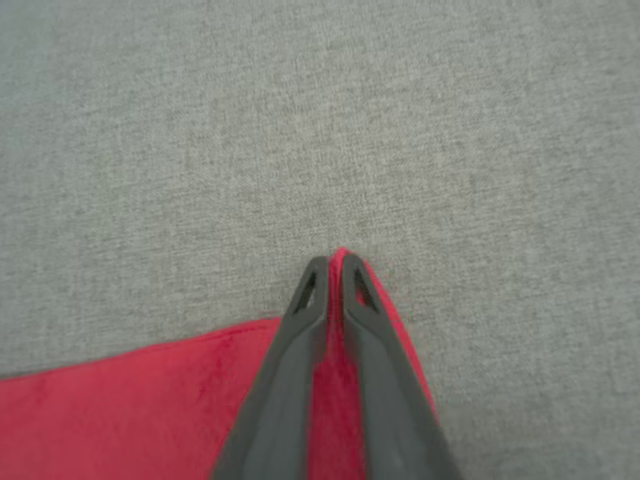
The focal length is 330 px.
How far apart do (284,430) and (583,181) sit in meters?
0.116

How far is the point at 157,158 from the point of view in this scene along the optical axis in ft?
0.392

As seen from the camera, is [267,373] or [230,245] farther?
[230,245]

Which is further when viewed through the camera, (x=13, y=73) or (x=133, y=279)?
(x=13, y=73)

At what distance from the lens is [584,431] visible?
0.092 m

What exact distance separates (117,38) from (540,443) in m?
0.212

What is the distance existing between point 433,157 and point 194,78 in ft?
0.309

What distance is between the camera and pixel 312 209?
11.0 centimetres

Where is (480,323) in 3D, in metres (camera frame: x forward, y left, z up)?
(0.099, -0.049, -0.026)

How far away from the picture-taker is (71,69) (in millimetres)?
134

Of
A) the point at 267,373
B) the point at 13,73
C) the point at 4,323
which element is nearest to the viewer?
the point at 267,373

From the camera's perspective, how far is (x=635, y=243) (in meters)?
0.100

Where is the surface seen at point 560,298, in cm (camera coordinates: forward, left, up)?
(9.9, -7.3, -1.8)

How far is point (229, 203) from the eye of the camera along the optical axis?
113 millimetres

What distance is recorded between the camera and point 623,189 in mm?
103

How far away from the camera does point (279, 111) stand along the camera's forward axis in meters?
0.119

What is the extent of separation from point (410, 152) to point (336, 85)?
0.037m

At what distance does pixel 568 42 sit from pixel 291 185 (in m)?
0.114

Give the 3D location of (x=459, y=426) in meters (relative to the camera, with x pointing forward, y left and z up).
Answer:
(0.095, -0.041, -0.054)

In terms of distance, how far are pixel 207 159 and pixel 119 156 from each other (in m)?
0.035

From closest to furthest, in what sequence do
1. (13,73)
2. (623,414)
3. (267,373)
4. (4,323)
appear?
(267,373) < (623,414) < (4,323) < (13,73)

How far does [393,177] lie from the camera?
11.0 centimetres
